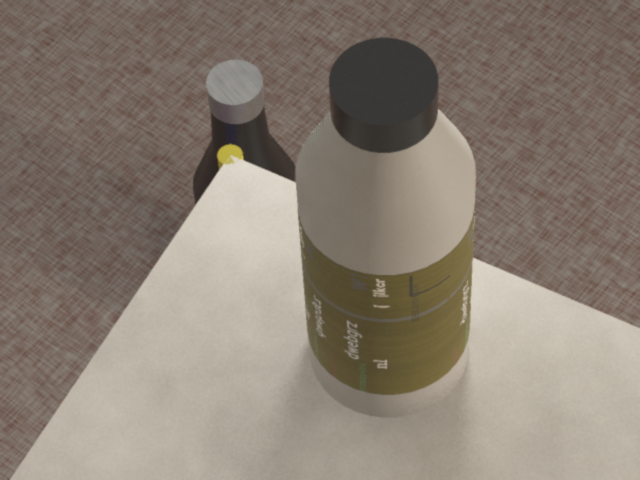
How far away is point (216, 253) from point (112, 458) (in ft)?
0.273

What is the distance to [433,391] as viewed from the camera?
0.698 meters

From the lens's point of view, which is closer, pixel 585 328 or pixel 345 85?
pixel 345 85

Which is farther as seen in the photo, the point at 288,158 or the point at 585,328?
the point at 288,158

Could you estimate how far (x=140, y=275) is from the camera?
137.0cm

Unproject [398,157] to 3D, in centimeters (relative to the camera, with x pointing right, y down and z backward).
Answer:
(2.2, -2.3, -60.6)

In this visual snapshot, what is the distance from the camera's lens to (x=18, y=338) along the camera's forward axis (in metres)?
1.348

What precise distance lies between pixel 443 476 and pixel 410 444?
15 mm

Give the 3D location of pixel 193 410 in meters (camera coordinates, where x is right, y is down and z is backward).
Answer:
(-0.041, 0.055, -0.708)

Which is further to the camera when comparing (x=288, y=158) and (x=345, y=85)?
(x=288, y=158)

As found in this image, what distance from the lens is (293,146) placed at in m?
1.420

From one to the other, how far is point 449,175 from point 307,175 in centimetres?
4.1

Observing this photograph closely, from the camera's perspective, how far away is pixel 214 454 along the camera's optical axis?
2.294 feet

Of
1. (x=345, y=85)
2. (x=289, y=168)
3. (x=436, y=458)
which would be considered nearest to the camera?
(x=345, y=85)

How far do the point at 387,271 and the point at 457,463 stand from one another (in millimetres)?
91

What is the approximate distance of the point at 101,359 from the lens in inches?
28.34

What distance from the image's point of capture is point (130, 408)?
70.9cm

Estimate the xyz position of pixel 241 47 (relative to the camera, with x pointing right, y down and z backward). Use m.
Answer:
(-0.052, -0.129, -1.466)

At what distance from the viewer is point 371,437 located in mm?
700

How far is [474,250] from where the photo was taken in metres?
1.371

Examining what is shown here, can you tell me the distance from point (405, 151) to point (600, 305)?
758 mm

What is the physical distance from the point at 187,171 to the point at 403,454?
733mm

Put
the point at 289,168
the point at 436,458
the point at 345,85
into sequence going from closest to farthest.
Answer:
the point at 345,85 → the point at 436,458 → the point at 289,168
